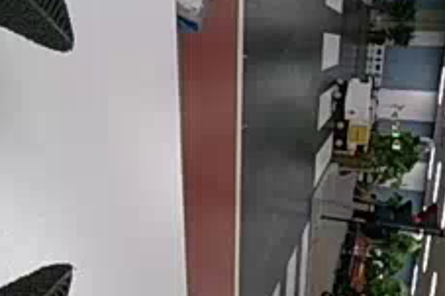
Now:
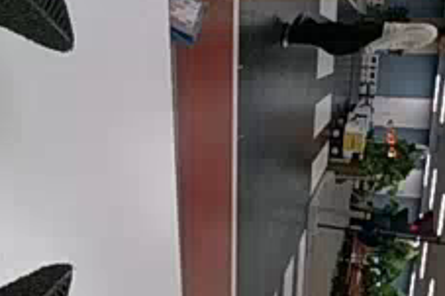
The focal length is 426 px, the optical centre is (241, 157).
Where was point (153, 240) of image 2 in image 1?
[158, 219]
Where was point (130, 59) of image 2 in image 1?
[134, 30]
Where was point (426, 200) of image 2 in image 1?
[430, 193]
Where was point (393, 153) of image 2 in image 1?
[397, 146]
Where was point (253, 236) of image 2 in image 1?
[257, 226]
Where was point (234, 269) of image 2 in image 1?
[237, 259]
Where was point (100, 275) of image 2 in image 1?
[104, 252]
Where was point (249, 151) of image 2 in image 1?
[254, 142]
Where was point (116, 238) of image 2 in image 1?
[120, 215]
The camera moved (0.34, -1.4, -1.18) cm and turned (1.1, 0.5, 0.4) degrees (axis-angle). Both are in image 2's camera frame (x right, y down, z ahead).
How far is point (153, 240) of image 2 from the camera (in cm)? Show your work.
In image 1: (158, 219)
Lens distortion: small
With the camera's turn undone = (158, 219) rotated by (-1.1, -0.5, -0.4) degrees = (154, 228)
Parallax in y = 228 − 240 = -12 px
Pixels from centre = 228 − 157 = 71 px
Depth = (focal length × move down − pixels from centre × move ahead) / parallax = (426 × (-1.4) − 71 × (-1.18)) / (-12) = (-596.4 − (-83.78)) / (-12) = -512.62 / (-12) = 42.7 cm
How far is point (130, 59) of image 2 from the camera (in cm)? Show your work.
In image 1: (134, 30)
Lens distortion: small
With the camera's turn undone = (134, 30) rotated by (-1.1, -0.5, -0.4) degrees = (130, 39)
Parallax in y = 39 − 59 = -20 px
Pixels from centre = 39 − 157 = -118 px
Depth = (focal length × move down − pixels from centre × move ahead) / parallax = (426 × (-1.4) − (-118) × (-1.18)) / (-20) = (-596.4 − 139.24) / (-20) = -735.64 / (-20) = 36.8 cm
